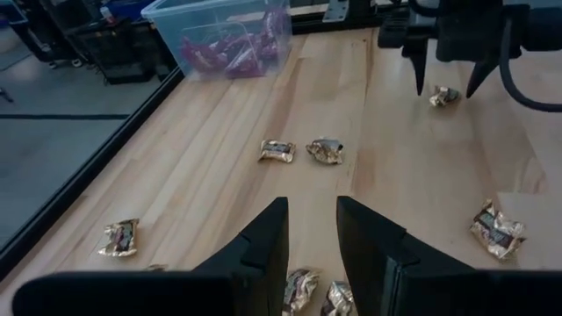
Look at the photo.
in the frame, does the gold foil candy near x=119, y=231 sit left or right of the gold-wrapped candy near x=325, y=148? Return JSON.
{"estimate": "left"}
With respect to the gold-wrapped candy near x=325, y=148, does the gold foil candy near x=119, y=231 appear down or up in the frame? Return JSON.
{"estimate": "down"}
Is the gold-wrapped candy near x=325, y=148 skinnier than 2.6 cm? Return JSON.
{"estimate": false}
